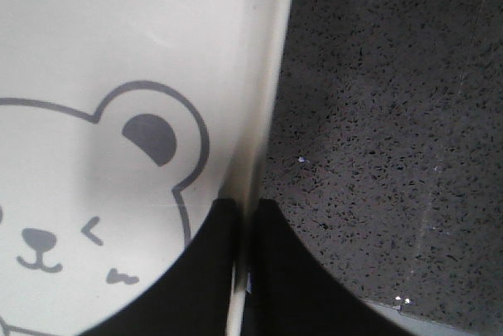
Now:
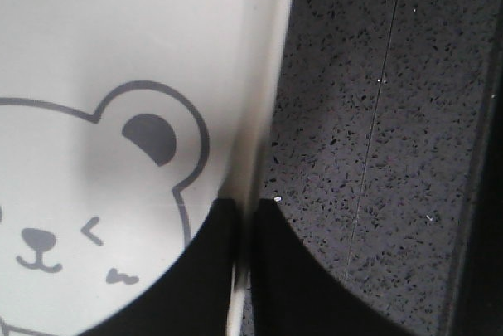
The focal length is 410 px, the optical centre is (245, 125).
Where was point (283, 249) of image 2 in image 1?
on the gripper
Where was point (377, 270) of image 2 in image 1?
[501, 54]
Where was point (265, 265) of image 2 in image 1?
on the gripper
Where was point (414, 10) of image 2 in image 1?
out of view
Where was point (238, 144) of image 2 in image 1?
moved
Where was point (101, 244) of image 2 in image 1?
moved
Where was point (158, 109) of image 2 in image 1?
moved
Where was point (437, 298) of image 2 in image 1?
out of view
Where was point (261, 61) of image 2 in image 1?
moved
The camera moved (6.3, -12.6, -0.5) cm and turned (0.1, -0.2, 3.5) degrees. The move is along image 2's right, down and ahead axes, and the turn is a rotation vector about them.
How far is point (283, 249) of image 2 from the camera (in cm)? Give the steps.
In image 1: it moves with the camera, so can't triangulate
Depth by eye ~ 8.8 cm
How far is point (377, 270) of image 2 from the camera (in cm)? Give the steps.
In image 1: (501, 54)
Lens distortion: small
Corrected for the turn = (501, 54) rotated by (-0.1, 0.2, -3.5) degrees = (498, 39)
Parallax in y = 39 - 270 = -231 px
Pixels from centre = 39 - 125 = -86 px
Depth = (focal length * move down - pixels from centre * move ahead) / parallax = (410 * (-12.6) - (-86) * (-0.5)) / (-231) = (-5166 - 43) / (-231) = -5209 / (-231) = 22.5 cm
